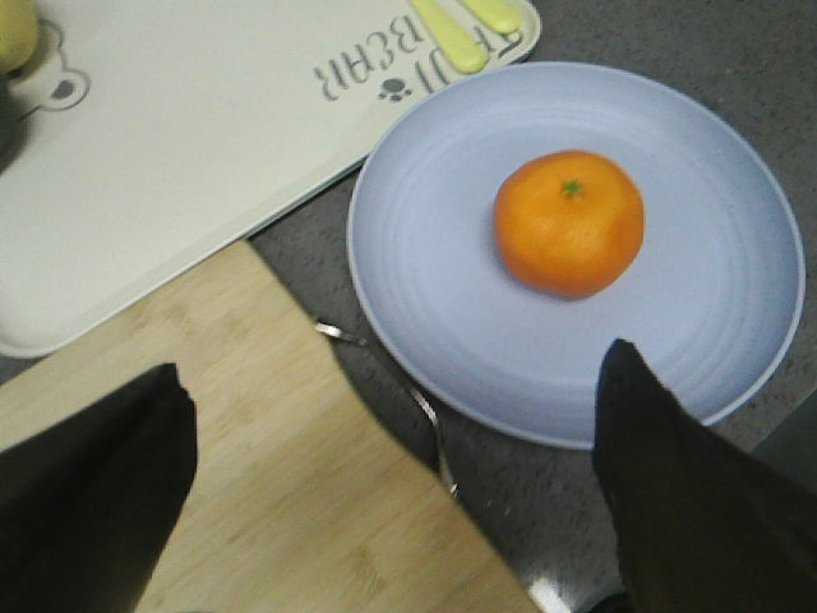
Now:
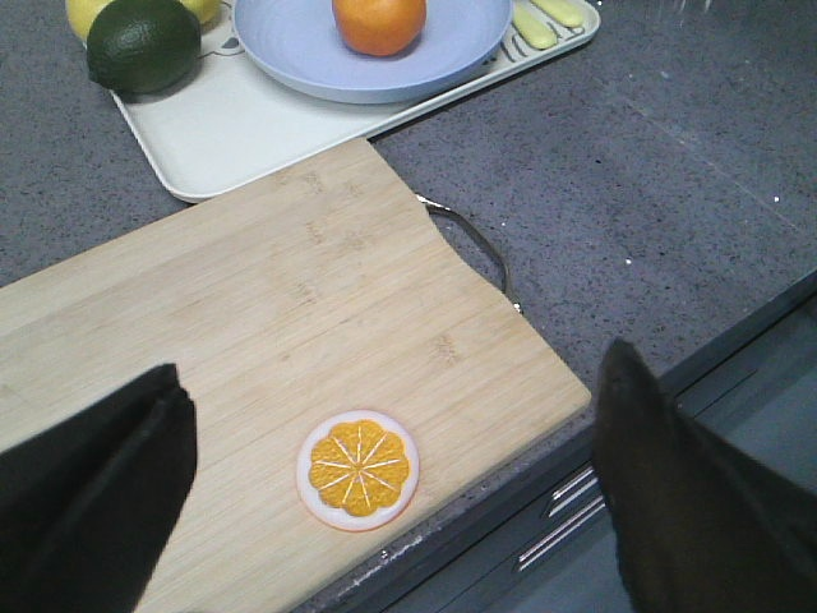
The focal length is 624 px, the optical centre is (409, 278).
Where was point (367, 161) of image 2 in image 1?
[250, 280]
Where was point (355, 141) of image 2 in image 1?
[232, 247]
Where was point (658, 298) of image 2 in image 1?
hidden
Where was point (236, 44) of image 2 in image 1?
[70, 90]
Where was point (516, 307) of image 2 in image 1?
[453, 491]
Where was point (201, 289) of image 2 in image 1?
hidden
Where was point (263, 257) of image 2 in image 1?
hidden
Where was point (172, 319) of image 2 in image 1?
hidden
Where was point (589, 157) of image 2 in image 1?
hidden
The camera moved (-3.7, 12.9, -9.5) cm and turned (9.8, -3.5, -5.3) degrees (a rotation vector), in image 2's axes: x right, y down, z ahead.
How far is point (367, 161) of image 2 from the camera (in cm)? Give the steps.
Match in image 1: (250, 280)
Lens distortion: small
Corrected for the turn = (250, 280) rotated by (-9.8, 3.5, 5.3) degrees = (284, 374)
Shift in y = 374 - 161 = 213 px
Pixels from centre = 374 - 278 = 96 px
Depth = (focal length * move down - pixels from centre * move ahead) / shift = (624 * 12.9 - 96 * (-9.5)) / 213 = (8049.6 - (-912)) / 213 = 8961.6 / 213 = 42.1 cm
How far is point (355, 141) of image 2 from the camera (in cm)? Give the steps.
Match in image 1: (232, 247)
Lens distortion: small
Corrected for the turn = (232, 247) rotated by (-9.8, 3.5, 5.3) degrees = (271, 339)
Shift in y = 339 - 141 = 198 px
Pixels from centre = 339 - 278 = 61 px
Depth = (focal length * move down - pixels from centre * move ahead) / shift = (624 * 12.9 - 61 * (-9.5)) / 198 = (8049.6 - (-579.5)) / 198 = 8629.1 / 198 = 43.6 cm
